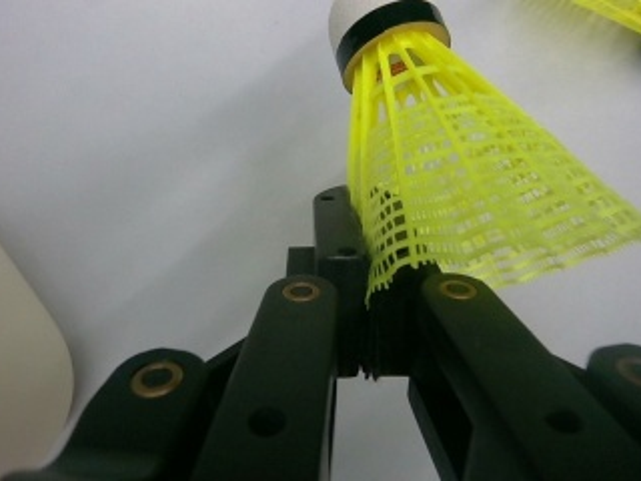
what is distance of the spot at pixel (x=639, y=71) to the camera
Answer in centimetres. I'd estimate 17.6 cm.
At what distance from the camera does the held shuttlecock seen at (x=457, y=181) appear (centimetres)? 8.5 cm.
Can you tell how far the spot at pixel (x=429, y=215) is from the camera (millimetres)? It's 86 mm away.
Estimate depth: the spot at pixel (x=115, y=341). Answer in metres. About 0.145 m.
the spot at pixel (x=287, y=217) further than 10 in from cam no
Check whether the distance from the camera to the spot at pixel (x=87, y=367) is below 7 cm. no
